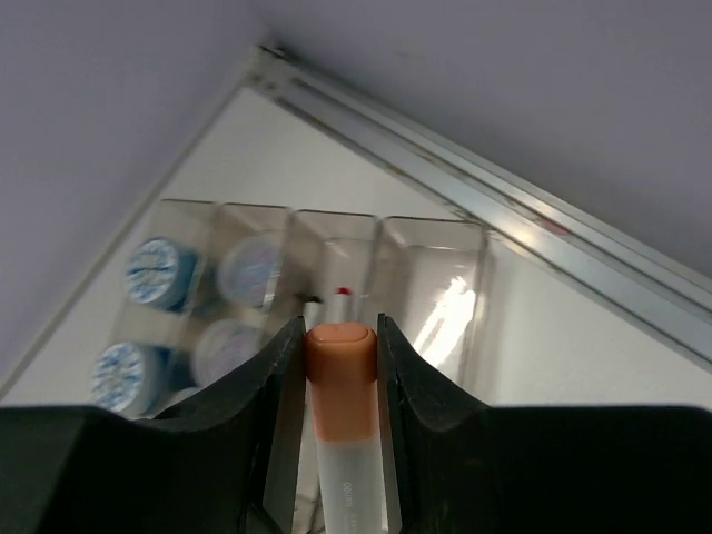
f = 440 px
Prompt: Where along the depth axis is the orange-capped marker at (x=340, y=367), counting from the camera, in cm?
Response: ~14.0 cm

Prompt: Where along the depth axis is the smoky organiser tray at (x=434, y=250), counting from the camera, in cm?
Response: ~36.6 cm

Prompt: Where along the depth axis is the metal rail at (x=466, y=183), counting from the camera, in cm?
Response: ~38.7 cm

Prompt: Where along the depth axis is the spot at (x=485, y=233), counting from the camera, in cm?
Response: ~33.8 cm

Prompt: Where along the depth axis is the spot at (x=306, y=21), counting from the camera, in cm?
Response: ~41.0 cm

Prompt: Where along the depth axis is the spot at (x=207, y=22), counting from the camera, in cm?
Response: ~48.7 cm

